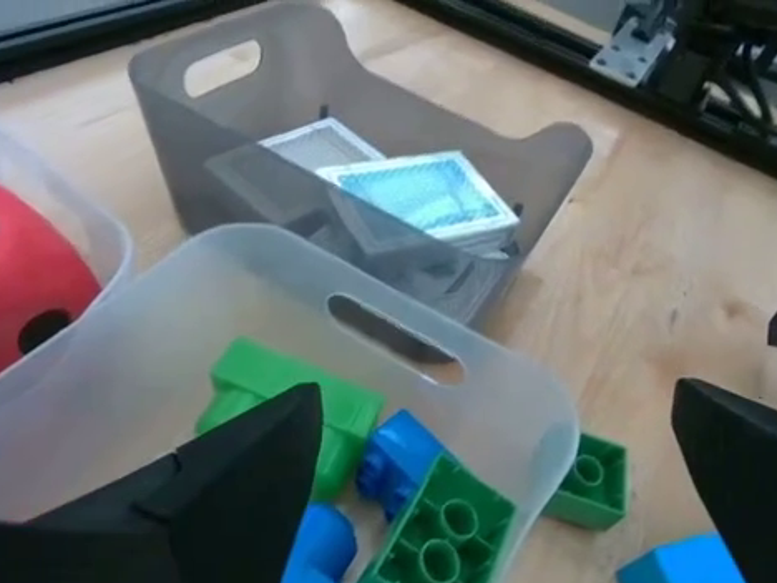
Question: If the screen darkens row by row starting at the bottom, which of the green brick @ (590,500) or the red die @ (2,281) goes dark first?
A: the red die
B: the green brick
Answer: B

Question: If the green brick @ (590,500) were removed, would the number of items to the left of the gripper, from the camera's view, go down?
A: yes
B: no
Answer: B

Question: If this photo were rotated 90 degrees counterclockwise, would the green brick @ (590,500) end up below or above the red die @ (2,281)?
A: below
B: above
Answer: B

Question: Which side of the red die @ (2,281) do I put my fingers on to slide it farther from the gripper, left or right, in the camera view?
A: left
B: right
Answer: B

